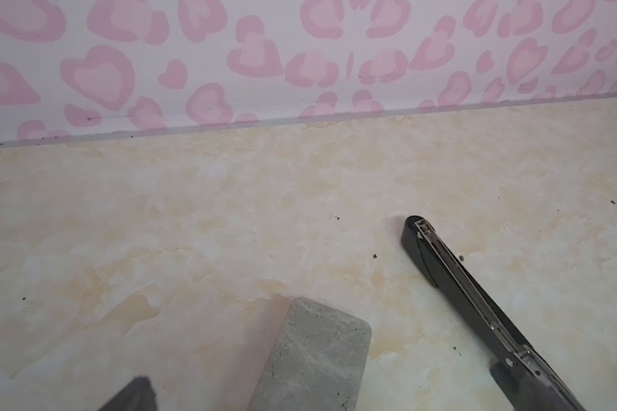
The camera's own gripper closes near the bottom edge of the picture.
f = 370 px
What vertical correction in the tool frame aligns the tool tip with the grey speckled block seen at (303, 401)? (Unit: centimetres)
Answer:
Move the gripper 13.7cm down.
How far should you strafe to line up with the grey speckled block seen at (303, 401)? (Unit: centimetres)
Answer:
1.6cm left, more or less.
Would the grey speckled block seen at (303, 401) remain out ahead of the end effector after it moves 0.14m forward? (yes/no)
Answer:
no
